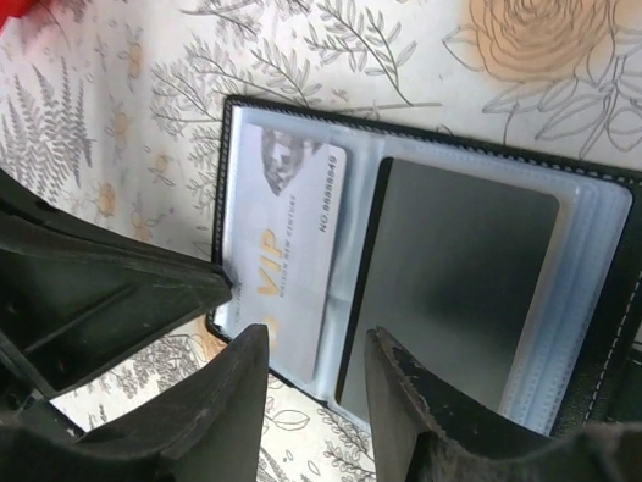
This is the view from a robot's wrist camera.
- Making a two-panel strip of the white card at (289, 172) and the grey credit card at (463, 227) arranged as they are in the photo, which panel goes on the right, the white card at (289, 172) or the grey credit card at (463, 227)?
= the grey credit card
- If the image were spun half a turn in its own plane, would the white card at (289, 172) lie to the right or left of the grey credit card at (463, 227)?
= right
